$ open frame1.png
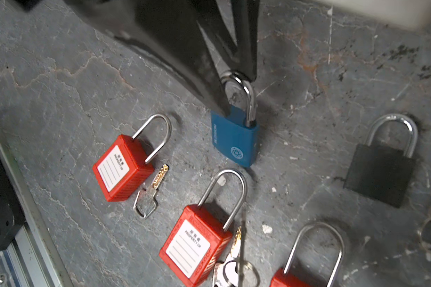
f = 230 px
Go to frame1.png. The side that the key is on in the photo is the left.
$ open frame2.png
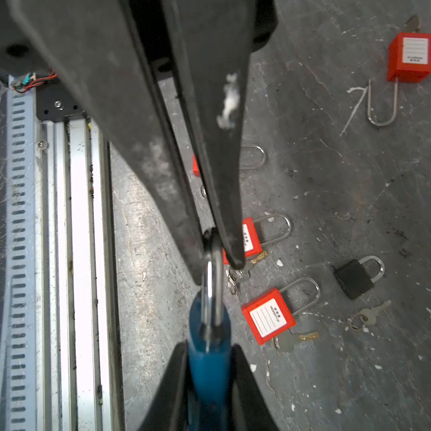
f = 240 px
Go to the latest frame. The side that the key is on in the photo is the right.
